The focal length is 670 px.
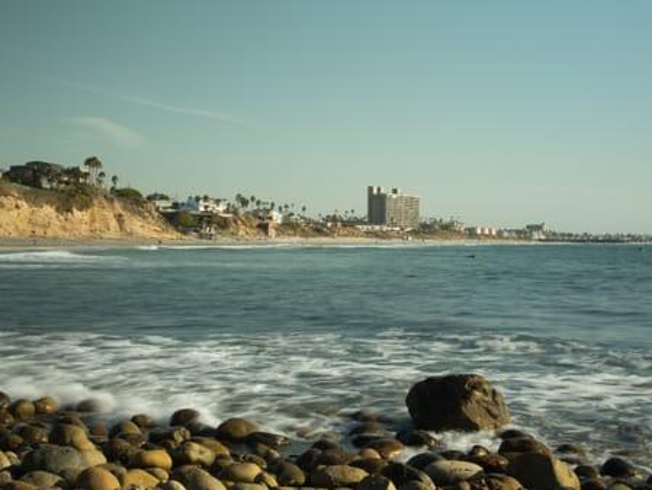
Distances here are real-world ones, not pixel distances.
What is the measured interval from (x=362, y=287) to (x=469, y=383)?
26.7 m

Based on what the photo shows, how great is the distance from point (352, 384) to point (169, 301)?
1526cm

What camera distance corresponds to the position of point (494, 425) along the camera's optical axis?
8394 millimetres

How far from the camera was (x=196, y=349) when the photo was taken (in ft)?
47.2

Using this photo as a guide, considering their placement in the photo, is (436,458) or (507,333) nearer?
(436,458)

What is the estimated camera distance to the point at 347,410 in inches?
372

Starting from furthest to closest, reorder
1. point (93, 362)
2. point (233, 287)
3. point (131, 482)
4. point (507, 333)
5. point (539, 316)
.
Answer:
1. point (233, 287)
2. point (539, 316)
3. point (507, 333)
4. point (93, 362)
5. point (131, 482)

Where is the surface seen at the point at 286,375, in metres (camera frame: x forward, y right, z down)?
(11.74, -0.69, 2.30)

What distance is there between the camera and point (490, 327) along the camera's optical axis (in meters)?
18.9

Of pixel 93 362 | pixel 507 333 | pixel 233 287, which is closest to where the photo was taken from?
pixel 93 362

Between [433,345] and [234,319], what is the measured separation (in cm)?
698

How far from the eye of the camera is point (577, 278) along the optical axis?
4731cm

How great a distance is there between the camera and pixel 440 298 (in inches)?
1129

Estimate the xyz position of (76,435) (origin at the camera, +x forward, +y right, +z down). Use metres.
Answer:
(7.27, -2.70, 2.06)

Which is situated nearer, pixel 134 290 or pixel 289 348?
pixel 289 348

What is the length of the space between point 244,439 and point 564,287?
1306 inches

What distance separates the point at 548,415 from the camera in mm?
9260

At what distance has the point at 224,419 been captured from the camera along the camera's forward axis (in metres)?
9.02

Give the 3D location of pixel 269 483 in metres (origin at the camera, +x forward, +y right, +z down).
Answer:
(6.15, -0.52, 2.19)

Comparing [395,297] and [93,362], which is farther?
[395,297]

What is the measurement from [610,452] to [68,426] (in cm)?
617

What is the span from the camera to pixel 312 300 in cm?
2688

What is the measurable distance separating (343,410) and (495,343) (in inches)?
289
